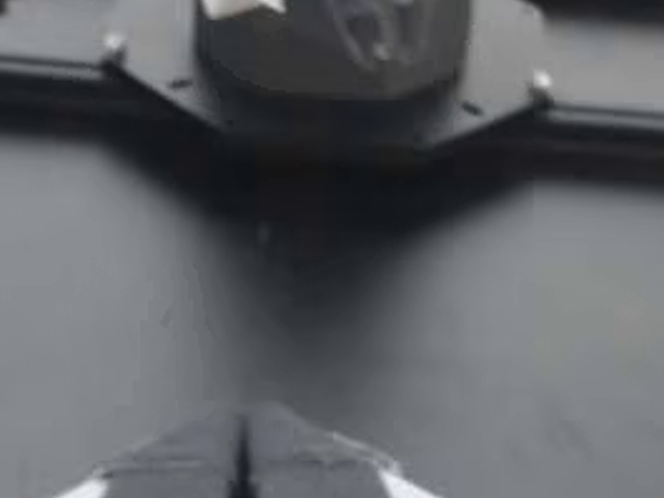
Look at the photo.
1. Roughly how much farther back than the point at (514, 444) is the point at (432, 131), in millimetres?
121
2. Roughly how much farther back than the point at (560, 376) is the point at (582, 211), in millimetres?
90
3. How far into the scene is the point at (63, 176), counting from the camera, in millimetres?
655
4. From the camera, how far is the point at (61, 213), in millimetres?
631
5. depth from camera for the point at (382, 211)
Measure in millimetres.
649
6. I'm wondering how far the point at (61, 213) is from the point at (582, 211). Measure in millimetres.
211
